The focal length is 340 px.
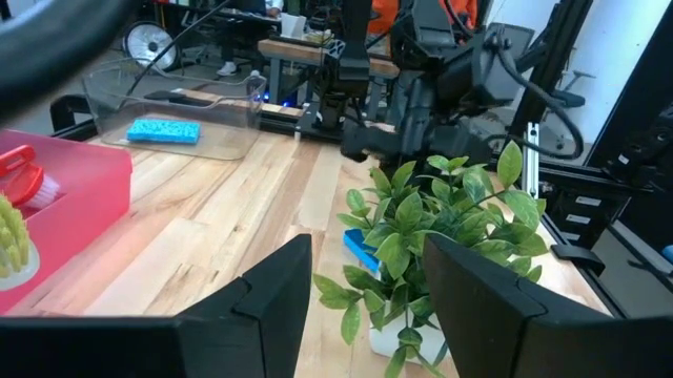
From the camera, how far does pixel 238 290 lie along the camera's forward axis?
0.068 metres

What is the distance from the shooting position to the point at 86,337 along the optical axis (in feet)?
0.116

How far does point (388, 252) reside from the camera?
0.642ft

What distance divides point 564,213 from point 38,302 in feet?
2.600

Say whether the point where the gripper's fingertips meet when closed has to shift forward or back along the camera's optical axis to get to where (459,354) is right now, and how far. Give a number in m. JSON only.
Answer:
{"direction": "back", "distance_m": 0.027}

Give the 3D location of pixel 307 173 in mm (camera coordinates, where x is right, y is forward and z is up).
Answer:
(-49, 538, 29)

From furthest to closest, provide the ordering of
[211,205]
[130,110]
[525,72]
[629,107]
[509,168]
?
1. [629,107]
2. [525,72]
3. [130,110]
4. [211,205]
5. [509,168]

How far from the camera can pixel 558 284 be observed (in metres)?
0.388

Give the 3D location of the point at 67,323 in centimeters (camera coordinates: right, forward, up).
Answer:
(-2.8, 3.5, -1.4)

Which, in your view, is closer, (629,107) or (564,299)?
(564,299)

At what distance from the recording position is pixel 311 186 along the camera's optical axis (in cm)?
50.3

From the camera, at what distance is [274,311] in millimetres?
66

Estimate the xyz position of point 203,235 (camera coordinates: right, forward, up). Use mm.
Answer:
(-148, 372, -47)

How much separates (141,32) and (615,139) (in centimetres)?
417.1

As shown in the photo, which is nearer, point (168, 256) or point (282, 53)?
point (168, 256)

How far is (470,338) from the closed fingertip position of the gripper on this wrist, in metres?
0.041

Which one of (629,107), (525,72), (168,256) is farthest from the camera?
(629,107)

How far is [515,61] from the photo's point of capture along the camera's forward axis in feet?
1.874

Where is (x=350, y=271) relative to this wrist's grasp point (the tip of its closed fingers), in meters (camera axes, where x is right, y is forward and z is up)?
(-0.002, 0.121, -0.034)

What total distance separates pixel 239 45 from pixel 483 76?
13.206 ft

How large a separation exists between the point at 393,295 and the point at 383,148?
0.701 ft

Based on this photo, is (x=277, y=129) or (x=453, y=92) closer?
(x=453, y=92)

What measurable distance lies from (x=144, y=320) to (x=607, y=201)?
0.817 meters

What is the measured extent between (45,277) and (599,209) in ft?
2.776

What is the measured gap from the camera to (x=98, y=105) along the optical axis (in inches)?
19.62

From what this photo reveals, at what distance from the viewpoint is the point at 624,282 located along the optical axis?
175.4cm

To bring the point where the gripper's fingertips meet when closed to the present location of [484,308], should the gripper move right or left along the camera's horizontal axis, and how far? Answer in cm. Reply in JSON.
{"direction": "right", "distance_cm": 2.0}
